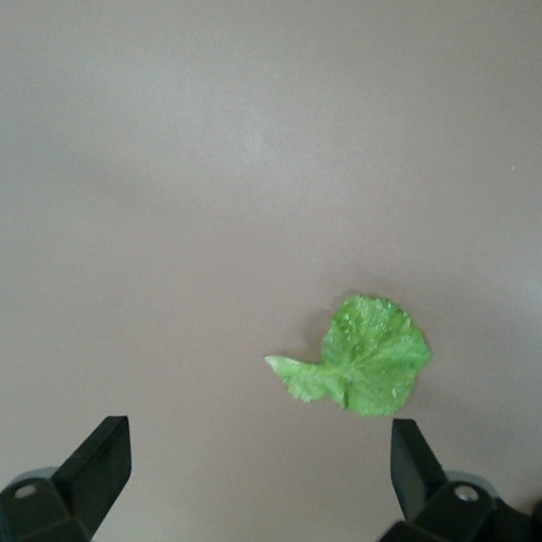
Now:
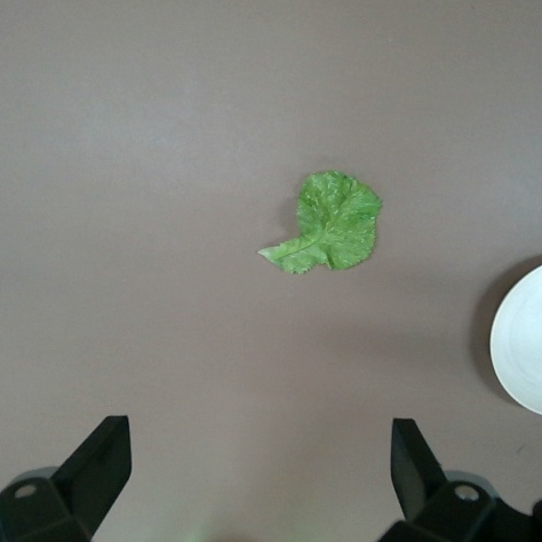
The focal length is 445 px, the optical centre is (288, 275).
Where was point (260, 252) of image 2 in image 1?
[267, 358]
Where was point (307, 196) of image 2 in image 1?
[345, 316]
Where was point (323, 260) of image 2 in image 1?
[337, 397]
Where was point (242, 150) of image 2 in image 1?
[288, 236]
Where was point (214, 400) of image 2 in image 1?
[158, 499]
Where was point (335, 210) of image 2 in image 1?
[373, 346]
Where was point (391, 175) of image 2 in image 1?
[455, 328]
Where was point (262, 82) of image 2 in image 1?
[338, 166]
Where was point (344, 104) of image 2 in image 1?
[428, 226]
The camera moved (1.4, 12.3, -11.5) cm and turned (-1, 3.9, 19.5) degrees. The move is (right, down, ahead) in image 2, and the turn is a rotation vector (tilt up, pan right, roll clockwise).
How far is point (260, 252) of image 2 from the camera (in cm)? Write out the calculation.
In image 1: (267, 358)
Lens distortion: small
Without the rotation = (267, 358) rotated by (1, -3.9, -19.5) degrees = (265, 358)
Parallax in y = 358 - 252 = 106 px
Pixels from centre = 358 - 275 = 83 px
Depth = (focal length × move down - pixels from centre × move ahead) / parallax = (445 × 12.3 - 83 × (-11.5)) / 106 = (5473.5 - (-954.5)) / 106 = 6428 / 106 = 60.6 cm
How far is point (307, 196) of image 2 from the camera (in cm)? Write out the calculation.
In image 1: (345, 316)
Lens distortion: small
Without the rotation = (345, 316) rotated by (1, -3.9, -19.5) degrees = (324, 292)
Parallax in y = 292 - 196 = 96 px
Pixels from centre = 292 - 275 = 17 px
Depth = (focal length × move down - pixels from centre × move ahead) / parallax = (445 × 12.3 - 17 × (-11.5)) / 96 = (5473.5 - (-195.5)) / 96 = 5669 / 96 = 59.1 cm
